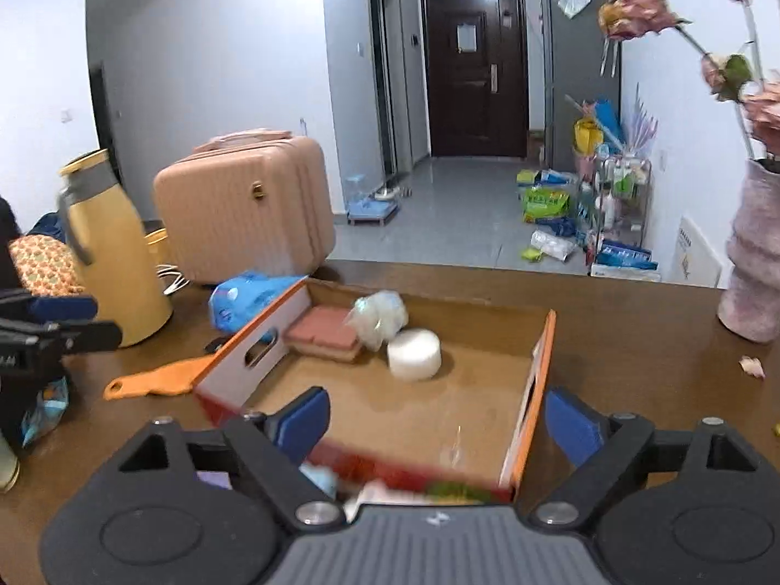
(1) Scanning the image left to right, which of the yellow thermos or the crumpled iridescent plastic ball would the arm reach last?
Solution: the crumpled iridescent plastic ball
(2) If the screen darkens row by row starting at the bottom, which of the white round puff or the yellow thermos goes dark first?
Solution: the white round puff
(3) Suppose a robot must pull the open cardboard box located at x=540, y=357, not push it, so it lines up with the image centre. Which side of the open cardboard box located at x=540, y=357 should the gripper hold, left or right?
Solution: left
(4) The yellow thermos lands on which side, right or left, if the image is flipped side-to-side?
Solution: right
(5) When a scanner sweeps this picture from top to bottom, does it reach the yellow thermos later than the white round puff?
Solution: no
